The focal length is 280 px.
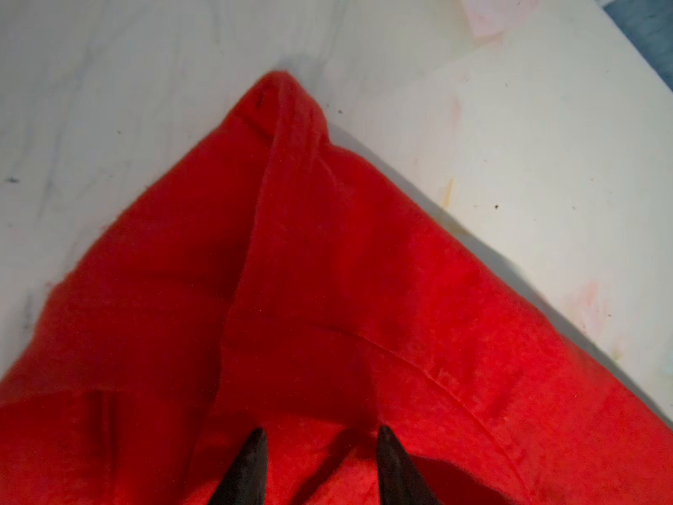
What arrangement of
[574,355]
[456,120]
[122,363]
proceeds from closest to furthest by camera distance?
[122,363] → [456,120] → [574,355]

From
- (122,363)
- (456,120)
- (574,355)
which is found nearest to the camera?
(122,363)

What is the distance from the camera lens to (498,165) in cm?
12.0

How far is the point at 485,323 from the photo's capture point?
0.12 metres

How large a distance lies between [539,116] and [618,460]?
0.17m

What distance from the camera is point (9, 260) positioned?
68 mm

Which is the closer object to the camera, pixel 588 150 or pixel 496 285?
pixel 496 285

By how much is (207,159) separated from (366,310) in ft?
0.22

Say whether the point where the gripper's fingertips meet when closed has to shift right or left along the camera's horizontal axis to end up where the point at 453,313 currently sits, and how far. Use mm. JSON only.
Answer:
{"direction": "right", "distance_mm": 49}

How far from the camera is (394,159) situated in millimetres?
103

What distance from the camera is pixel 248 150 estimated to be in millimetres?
84

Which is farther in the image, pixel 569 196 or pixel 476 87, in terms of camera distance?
pixel 569 196

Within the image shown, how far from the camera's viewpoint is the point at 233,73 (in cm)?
8.3

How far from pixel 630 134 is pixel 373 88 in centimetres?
14.0

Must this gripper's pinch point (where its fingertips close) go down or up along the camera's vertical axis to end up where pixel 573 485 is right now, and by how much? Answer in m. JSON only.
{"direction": "down", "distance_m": 0.055}

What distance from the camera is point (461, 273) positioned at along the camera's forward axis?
0.11 metres

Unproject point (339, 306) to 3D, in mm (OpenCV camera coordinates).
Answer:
(1, 17, 95)

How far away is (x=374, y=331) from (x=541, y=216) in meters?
0.09

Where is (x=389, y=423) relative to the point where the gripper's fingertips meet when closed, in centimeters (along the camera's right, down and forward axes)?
(2.3, 0.4, 0.7)

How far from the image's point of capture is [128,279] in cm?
7.5

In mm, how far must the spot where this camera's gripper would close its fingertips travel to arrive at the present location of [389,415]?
24

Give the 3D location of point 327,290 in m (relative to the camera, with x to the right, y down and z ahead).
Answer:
(-0.003, 0.012, 0.093)

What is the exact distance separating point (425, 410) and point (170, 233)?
0.342 ft

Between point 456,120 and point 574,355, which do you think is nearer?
point 456,120

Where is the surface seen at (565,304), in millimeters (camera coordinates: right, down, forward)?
(109, 24, 139)

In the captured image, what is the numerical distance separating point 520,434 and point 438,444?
0.04 metres

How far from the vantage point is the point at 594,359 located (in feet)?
0.49
